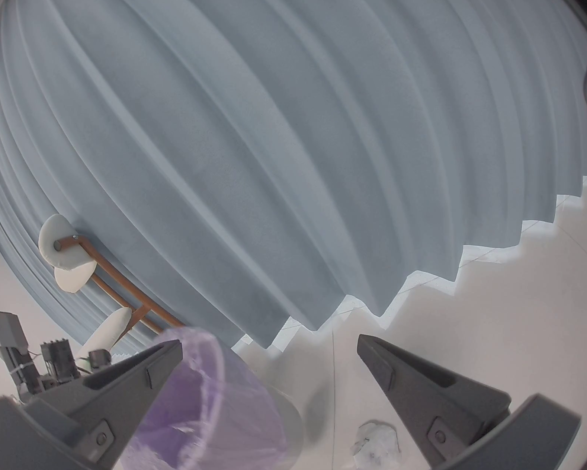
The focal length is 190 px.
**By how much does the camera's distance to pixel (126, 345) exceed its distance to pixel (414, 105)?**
65.3 cm.

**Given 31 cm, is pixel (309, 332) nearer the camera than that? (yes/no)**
No.

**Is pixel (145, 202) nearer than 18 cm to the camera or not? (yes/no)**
No.

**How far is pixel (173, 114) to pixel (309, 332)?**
68.7 cm.

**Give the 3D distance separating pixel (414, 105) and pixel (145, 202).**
57.5 cm.

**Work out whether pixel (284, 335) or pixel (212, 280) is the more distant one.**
Pixel (284, 335).

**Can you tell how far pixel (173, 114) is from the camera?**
29.1 cm.

